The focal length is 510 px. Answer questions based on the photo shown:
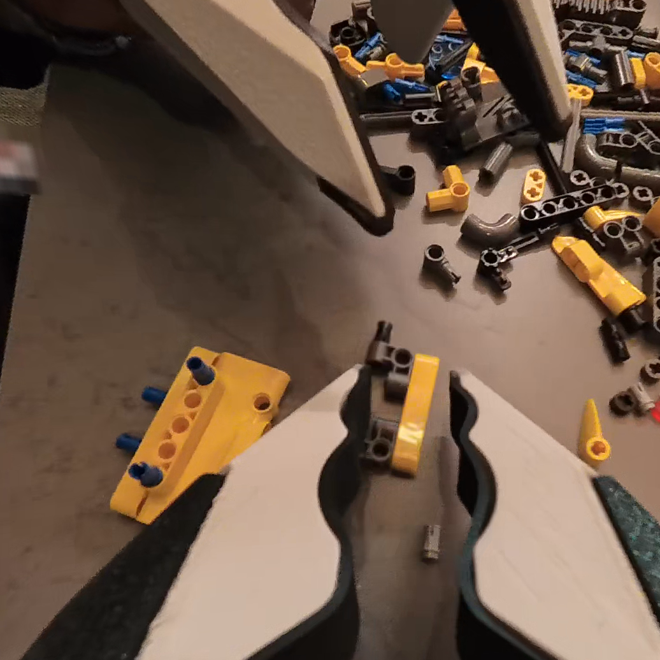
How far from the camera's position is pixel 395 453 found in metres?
0.15

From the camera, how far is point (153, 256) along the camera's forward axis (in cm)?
20.2

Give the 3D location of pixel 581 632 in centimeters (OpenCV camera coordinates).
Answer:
(3.3, 4.0, 5.6)

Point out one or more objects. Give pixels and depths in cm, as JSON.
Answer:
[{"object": "yellow beam assembly", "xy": [407, 413], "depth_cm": 15.6}]

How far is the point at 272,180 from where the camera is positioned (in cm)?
21.4

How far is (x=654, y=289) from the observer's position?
0.17 meters

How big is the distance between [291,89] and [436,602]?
5.07 inches

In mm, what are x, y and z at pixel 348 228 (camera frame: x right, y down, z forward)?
(10, -34, 201)

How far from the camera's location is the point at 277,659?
60mm

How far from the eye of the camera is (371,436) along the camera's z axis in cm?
15.9

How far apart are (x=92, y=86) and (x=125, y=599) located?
0.729ft

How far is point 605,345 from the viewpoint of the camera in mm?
168

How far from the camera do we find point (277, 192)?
0.694ft
